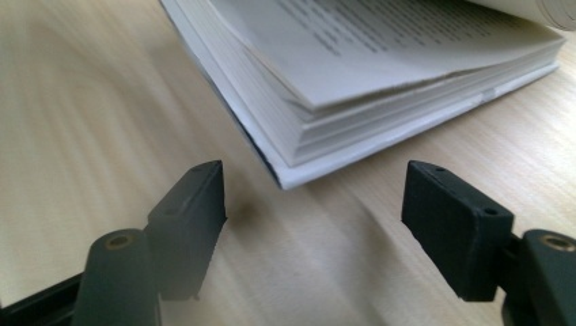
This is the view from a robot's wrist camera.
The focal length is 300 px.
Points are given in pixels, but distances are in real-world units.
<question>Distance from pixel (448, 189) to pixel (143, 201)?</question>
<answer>The actual distance between pixel (143, 201) and pixel (448, 189) is close to 4 in.</answer>
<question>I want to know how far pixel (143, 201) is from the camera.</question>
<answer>The scene depth at pixel (143, 201) is 4 in.</answer>
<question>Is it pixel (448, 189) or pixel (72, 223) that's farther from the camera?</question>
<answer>For pixel (448, 189) versus pixel (72, 223), the deeper object is pixel (72, 223).</answer>
